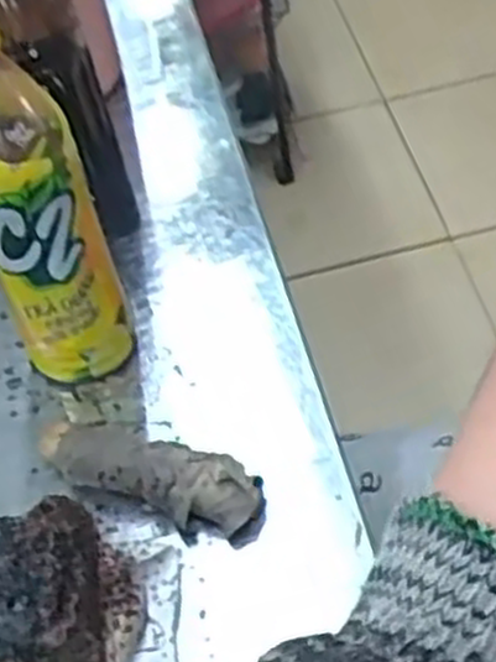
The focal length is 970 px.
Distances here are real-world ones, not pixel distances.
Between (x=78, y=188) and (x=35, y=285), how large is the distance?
5.6 cm

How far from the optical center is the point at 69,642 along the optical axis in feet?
1.273

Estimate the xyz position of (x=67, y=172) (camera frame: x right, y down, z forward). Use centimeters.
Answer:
(-8.3, -7.2, 47.1)

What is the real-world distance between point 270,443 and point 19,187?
17.7cm

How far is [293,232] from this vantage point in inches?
65.93

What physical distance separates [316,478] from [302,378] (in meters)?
0.068

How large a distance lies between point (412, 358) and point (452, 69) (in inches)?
21.37

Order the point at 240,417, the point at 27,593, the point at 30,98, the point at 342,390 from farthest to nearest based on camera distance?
1. the point at 342,390
2. the point at 240,417
3. the point at 30,98
4. the point at 27,593

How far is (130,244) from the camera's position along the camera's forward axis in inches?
24.53

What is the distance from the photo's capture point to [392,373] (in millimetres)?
1743

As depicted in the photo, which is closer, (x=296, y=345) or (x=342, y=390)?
(x=296, y=345)

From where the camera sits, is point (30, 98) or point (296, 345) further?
point (296, 345)

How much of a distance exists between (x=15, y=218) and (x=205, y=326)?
15.1 cm

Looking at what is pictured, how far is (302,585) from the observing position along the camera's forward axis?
465 millimetres

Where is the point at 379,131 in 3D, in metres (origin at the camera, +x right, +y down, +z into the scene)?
(0.241, -0.359, 1.812)

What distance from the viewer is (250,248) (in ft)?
2.034

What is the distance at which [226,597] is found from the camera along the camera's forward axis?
18.25 inches

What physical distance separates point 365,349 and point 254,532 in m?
1.273

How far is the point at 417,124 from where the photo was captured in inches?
69.79

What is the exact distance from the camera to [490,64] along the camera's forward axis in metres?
1.831

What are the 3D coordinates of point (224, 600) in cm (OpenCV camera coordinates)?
(-1.2, 13.1, 46.1)

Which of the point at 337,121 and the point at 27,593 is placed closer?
the point at 27,593

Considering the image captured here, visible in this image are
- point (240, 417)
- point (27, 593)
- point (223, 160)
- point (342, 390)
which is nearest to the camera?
point (27, 593)
